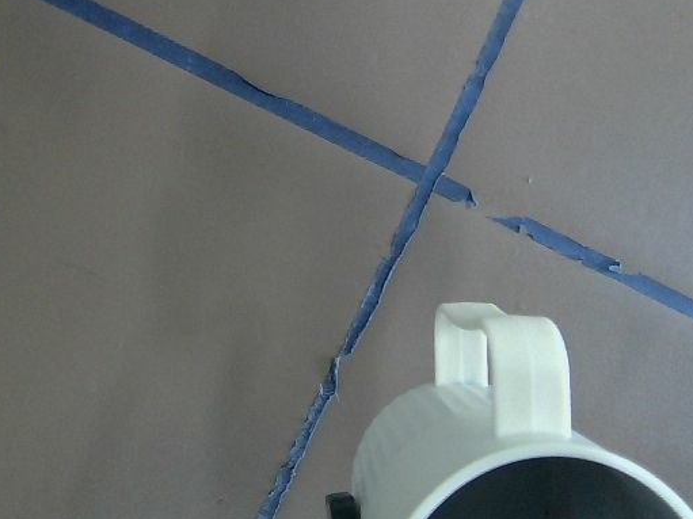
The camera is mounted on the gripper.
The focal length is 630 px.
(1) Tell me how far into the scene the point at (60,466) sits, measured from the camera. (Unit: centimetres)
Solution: 32
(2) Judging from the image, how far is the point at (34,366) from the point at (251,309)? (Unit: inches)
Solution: 4
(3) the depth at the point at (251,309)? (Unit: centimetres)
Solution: 33
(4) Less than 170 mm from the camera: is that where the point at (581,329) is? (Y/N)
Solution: N
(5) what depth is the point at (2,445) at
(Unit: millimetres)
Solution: 312
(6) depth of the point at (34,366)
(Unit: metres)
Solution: 0.31
